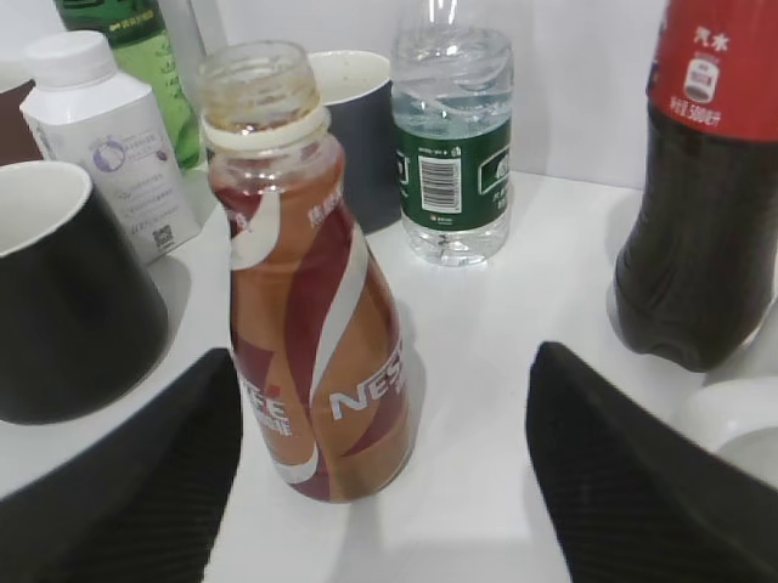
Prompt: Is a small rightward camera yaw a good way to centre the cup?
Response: No

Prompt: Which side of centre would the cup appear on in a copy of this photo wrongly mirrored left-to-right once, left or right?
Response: Right

